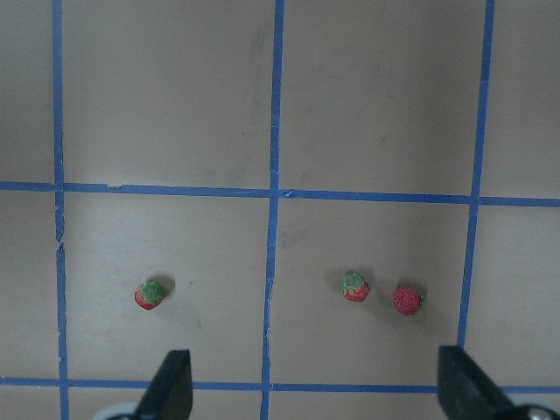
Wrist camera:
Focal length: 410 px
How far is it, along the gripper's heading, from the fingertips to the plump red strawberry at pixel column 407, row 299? 0.300 meters or so.
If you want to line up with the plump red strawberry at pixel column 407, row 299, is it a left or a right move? Hmm, right.
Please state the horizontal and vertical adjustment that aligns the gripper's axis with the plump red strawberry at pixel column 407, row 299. You'd move 0.129 meters right and 0.075 meters down.
